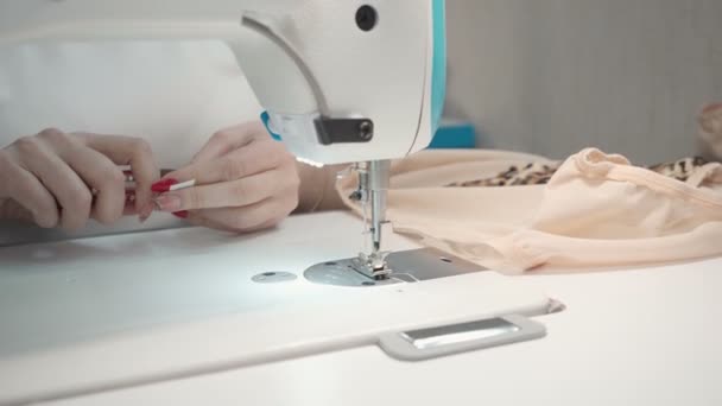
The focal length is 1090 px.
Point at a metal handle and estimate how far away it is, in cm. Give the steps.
Position in the image: (460, 337)
Edges: (381, 348), (544, 327)
Size in pixels = sqrt((544 - 381)^2 + (348 - 327)^2) = 164 px
Real size ≈ 9.5 cm
Depth = focal length * real size / size in pixels = 1090 * 9.5 / 164 = 63.1 cm
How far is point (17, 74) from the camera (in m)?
0.894
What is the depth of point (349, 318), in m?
0.654
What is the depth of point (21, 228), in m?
0.878
